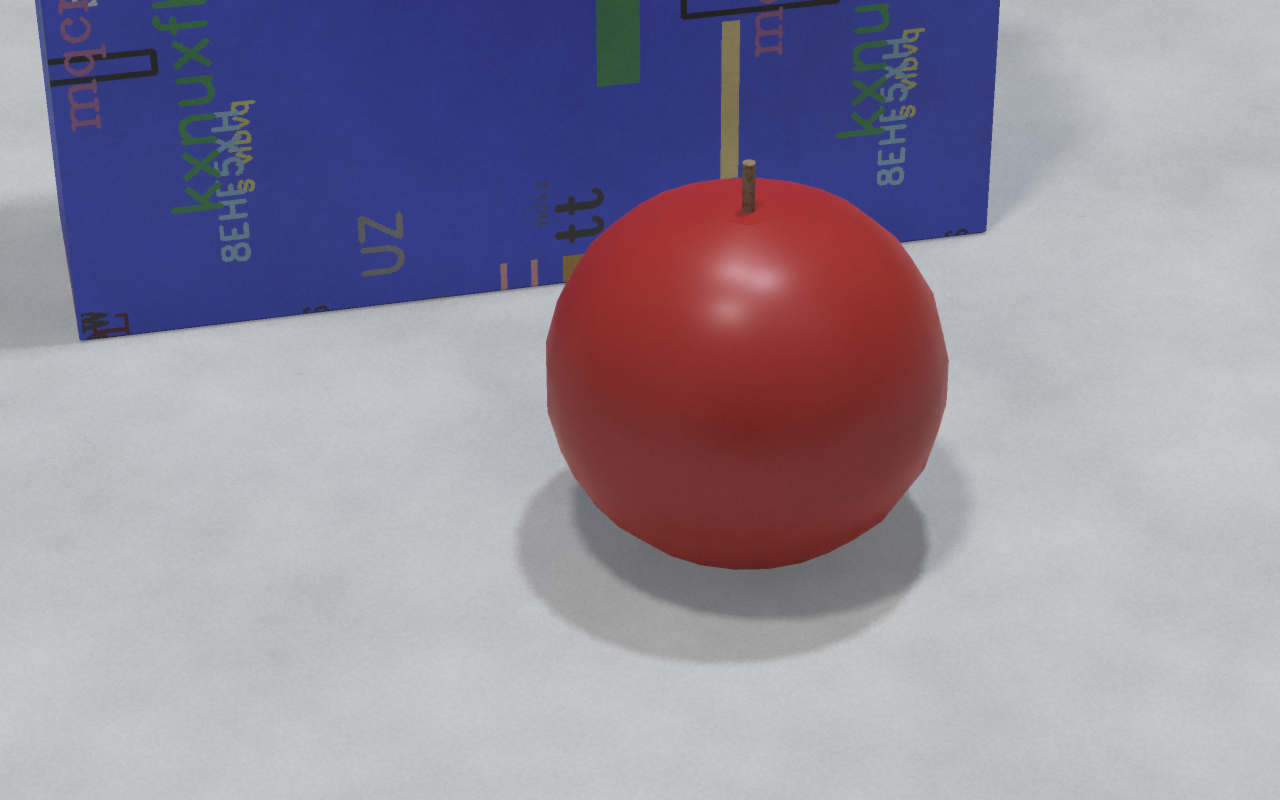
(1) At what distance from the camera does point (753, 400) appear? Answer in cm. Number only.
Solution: 59.8
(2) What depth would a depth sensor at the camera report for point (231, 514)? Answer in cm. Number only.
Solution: 65.9
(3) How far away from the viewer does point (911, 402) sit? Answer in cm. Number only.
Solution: 61.2
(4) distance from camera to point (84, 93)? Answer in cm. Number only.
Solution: 68.4
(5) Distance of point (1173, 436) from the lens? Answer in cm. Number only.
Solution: 68.2
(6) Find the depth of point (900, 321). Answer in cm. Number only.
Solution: 61.1
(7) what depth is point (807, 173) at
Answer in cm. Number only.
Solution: 73.4
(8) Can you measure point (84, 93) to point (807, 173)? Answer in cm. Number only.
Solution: 16.2
